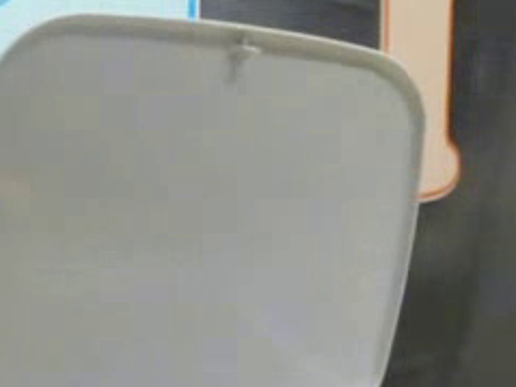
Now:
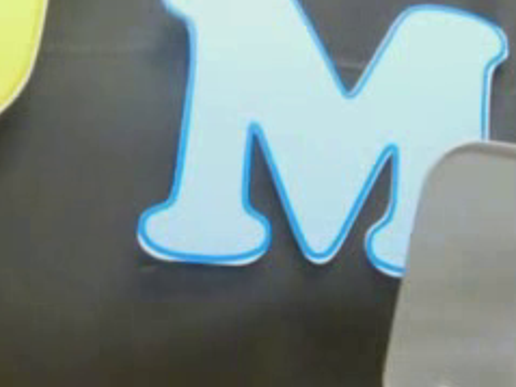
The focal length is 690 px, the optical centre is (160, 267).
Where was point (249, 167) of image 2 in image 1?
out of view
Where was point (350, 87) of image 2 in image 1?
out of view
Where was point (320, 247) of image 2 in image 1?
out of view
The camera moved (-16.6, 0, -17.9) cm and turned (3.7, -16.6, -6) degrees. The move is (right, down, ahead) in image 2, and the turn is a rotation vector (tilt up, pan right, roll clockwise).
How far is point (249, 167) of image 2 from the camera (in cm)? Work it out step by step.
Match in image 1: out of view, so can't triangulate
Estimated depth ≈ 72.6 cm
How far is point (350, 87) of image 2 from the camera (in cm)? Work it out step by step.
Match in image 1: out of view, so can't triangulate
Estimated depth ≈ 74.3 cm
